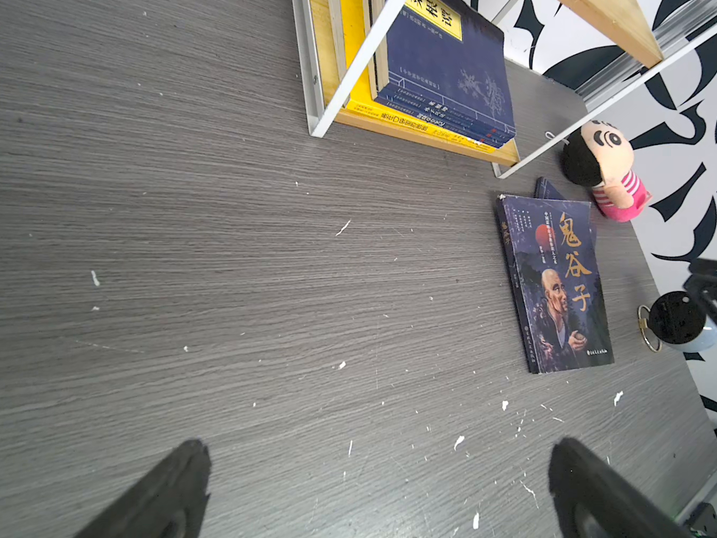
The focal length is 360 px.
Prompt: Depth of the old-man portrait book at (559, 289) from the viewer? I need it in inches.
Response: 17.7 in

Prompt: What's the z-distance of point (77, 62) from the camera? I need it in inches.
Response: 10.4 in

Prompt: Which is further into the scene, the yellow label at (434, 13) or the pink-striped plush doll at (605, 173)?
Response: the pink-striped plush doll

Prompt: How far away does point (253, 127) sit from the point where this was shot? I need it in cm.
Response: 32.1 cm

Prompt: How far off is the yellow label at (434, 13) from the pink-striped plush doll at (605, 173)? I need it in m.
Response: 0.390 m

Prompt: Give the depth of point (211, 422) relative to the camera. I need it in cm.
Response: 24.1 cm

